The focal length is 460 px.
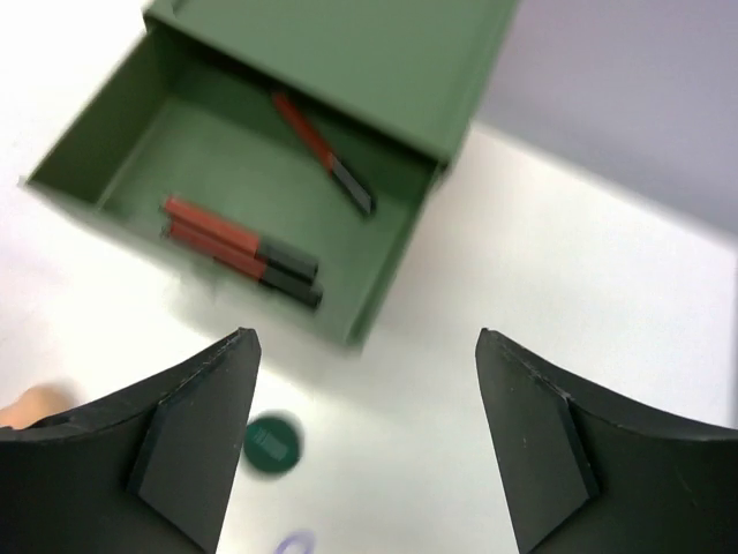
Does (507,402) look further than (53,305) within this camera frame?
No

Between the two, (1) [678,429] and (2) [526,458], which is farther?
(2) [526,458]

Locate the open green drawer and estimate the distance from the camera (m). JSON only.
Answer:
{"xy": [379, 294], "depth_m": 0.274}

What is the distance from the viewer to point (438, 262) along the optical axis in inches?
18.54

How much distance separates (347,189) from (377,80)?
7.2 cm

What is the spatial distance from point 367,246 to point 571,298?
0.297 metres

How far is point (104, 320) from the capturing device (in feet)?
1.283

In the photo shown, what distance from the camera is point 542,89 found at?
19.75 inches

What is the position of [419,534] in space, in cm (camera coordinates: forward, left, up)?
(39.1, -4.7, -22.5)

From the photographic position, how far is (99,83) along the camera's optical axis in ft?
1.492

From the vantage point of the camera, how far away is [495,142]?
0.531 m

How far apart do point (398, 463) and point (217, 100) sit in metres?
0.329

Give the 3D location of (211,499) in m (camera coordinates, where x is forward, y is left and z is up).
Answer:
(0.106, 0.036, -0.053)

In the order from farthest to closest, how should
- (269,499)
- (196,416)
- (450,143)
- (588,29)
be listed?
(588,29)
(269,499)
(450,143)
(196,416)

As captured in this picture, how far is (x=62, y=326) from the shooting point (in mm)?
383

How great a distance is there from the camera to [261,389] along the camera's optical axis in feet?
1.313

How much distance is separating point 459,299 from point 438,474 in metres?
0.168

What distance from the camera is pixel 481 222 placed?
19.50 inches
